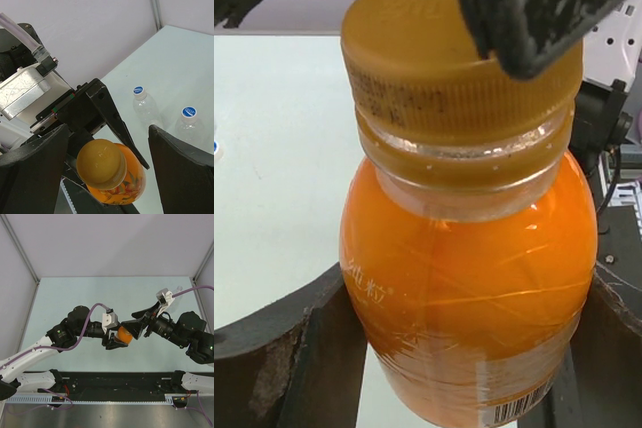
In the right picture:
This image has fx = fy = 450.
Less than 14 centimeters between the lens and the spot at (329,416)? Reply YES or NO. YES
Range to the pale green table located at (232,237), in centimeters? Approximately 52.6 centimeters
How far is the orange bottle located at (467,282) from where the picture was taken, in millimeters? Approximately 84 millimeters
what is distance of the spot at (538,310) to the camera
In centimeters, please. Approximately 8.9 centimeters
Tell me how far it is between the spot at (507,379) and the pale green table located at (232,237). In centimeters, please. Approximately 48.4 centimeters
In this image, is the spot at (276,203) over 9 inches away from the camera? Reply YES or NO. YES
